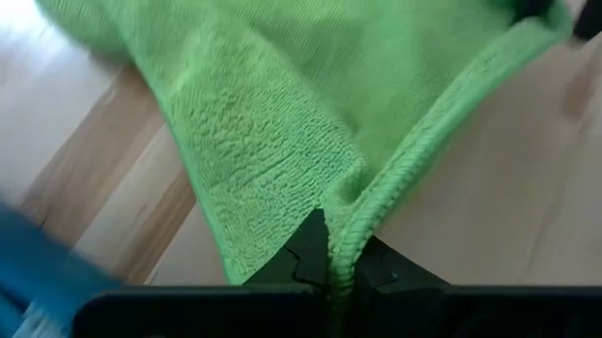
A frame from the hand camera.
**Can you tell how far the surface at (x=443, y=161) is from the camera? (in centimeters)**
18.6 cm

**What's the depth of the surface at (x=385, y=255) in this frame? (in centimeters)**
7.0 cm

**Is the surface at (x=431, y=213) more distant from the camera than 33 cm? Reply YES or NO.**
NO

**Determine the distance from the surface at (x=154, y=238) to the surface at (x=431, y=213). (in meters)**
0.158 m

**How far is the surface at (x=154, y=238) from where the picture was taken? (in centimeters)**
16.9 cm

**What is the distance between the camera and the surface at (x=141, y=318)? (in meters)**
0.035 m

